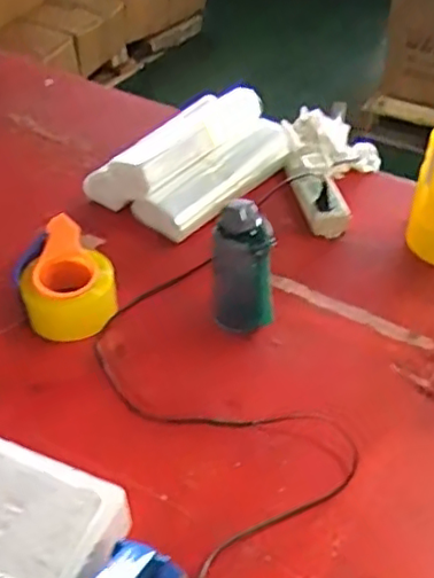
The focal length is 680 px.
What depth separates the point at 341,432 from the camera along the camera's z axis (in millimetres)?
727

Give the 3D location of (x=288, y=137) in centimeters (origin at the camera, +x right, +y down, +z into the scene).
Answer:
(10.8, -23.0, 105.4)

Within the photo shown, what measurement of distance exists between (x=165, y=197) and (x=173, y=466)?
389 mm

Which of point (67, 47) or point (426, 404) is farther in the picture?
point (67, 47)

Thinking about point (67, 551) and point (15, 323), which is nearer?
point (67, 551)

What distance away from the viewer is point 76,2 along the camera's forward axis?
2.332m

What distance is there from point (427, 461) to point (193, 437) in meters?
0.248

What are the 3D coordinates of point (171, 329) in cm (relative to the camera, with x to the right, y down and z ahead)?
(-5.7, 5.1, 84.7)

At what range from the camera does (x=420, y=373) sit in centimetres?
79.0

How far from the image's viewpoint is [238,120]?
3.356 feet

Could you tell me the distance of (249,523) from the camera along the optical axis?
0.660m

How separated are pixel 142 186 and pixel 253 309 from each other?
25.0 cm

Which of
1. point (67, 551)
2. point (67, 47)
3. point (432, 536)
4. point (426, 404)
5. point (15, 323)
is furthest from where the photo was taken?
point (67, 47)

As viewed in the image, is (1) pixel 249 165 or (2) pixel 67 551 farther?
(1) pixel 249 165

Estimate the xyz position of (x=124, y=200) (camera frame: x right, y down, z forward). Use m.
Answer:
(-0.130, -0.124, 0.962)

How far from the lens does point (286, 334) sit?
2.703ft

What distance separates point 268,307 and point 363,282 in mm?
200

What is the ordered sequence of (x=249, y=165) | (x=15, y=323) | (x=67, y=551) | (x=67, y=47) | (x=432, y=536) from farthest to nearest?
1. (x=67, y=47)
2. (x=249, y=165)
3. (x=15, y=323)
4. (x=432, y=536)
5. (x=67, y=551)

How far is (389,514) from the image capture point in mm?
670

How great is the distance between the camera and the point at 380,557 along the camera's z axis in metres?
0.642

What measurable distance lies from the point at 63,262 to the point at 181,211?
0.189 metres

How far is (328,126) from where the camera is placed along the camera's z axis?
105.9cm

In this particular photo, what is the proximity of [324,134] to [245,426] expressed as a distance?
1.699ft
